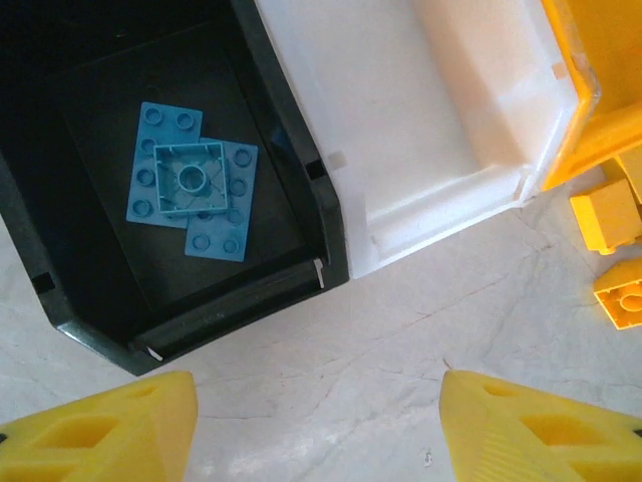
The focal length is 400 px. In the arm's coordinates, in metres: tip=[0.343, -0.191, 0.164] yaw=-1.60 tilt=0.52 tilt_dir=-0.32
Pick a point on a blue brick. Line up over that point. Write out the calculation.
Blue brick: at (217, 236)
Going straight down, the gripper lands at: (277, 311)
Error right in the image ≈ -0.033 m
Error up in the image ≈ 0.044 m
Image right, in the arm's axes = (cos(yaw), sin(yaw)) = (cos(-1.60), sin(-1.60)) = (-0.029, -1.000)
Image up, in the arm's axes = (-sin(yaw), cos(yaw)) = (1.000, -0.029)
Move = error right × image right + error up × image up = -0.033 × (-0.029, -1.000) + 0.044 × (1.000, -0.029) = (0.045, 0.032) m
Goal = tip + move = (0.343, -0.191) + (0.045, 0.032) = (0.388, -0.159) m
Distance to move = √(0.045² + 0.032²) = 0.055 m
Already lined up (within 0.02 m)? 0.055 ≥ 0.02, so no
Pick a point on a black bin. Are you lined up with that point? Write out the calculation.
Black bin: at (116, 285)
Going straight down, the gripper lands at: (277, 311)
Error right in the image ≈ -0.083 m
Error up in the image ≈ 0.020 m
Image right, in the arm's axes = (cos(yaw), sin(yaw)) = (cos(-1.60), sin(-1.60)) = (-0.029, -1.000)
Image up, in the arm's axes = (-sin(yaw), cos(yaw)) = (1.000, -0.029)
Move = error right × image right + error up × image up = -0.083 × (-0.029, -1.000) + 0.020 × (1.000, -0.029) = (0.022, 0.082) m
Goal = tip + move = (0.343, -0.191) + (0.022, 0.082) = (0.365, -0.109) m
Distance to move = √(0.022² + 0.082²) = 0.085 m
Lined up (within 0.02 m)? 0.085 ≥ 0.02, so no
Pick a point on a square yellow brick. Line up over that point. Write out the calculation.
Square yellow brick: at (607, 215)
Going straight down, the gripper lands at: (277, 311)
Error right in the image ≈ 0.209 m
Error up in the image ≈ 0.058 m
Image right, in the arm's axes = (cos(yaw), sin(yaw)) = (cos(-1.60), sin(-1.60)) = (-0.029, -1.000)
Image up, in the arm's axes = (-sin(yaw), cos(yaw)) = (1.000, -0.029)
Move = error right × image right + error up × image up = 0.209 × (-0.029, -1.000) + 0.058 × (1.000, -0.029) = (0.052, -0.211) m
Goal = tip + move = (0.343, -0.191) + (0.052, -0.211) = (0.395, -0.402) m
Distance to move = √(0.052² + (-0.211)²) = 0.217 m
Already lined up (within 0.02 m)? 0.217 ≥ 0.02, so no
